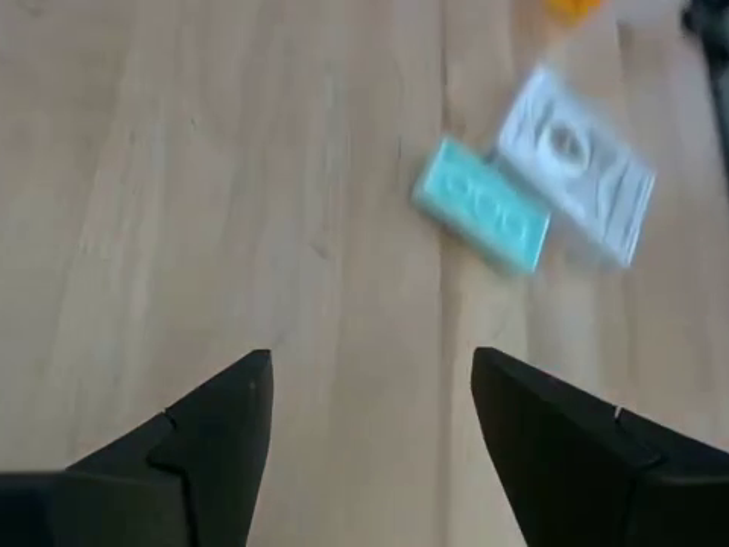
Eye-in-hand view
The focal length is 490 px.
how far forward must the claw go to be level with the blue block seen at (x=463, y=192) approximately 0.12 m
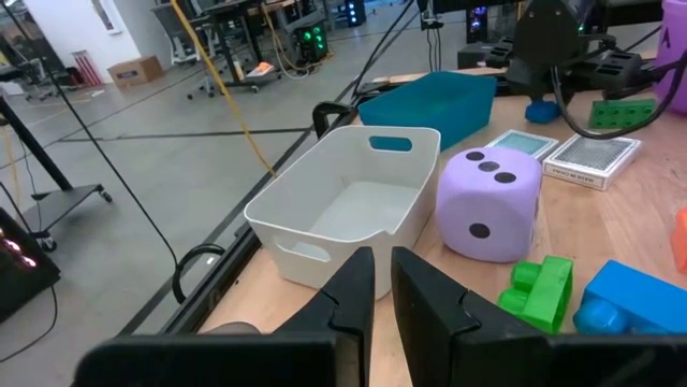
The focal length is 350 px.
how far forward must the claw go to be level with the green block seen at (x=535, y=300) approximately 0.10 m
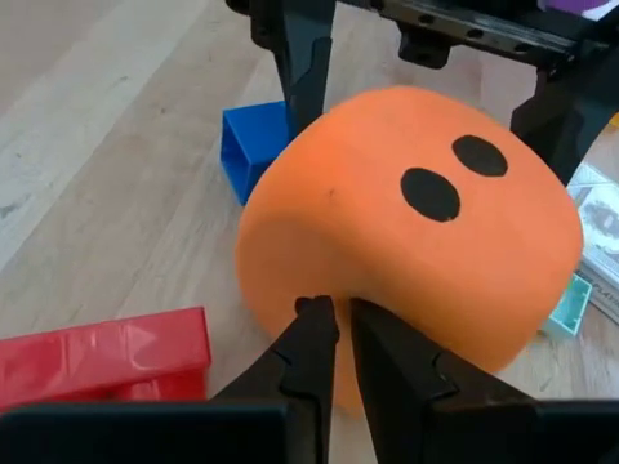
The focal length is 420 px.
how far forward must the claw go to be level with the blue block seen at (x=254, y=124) approximately 0.08 m
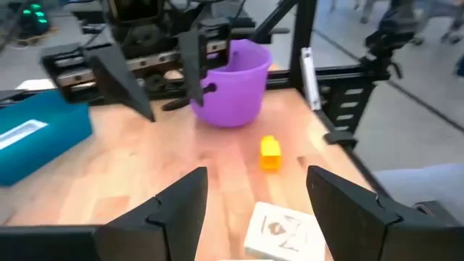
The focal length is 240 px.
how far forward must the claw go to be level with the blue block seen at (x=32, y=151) approximately 0.25 m
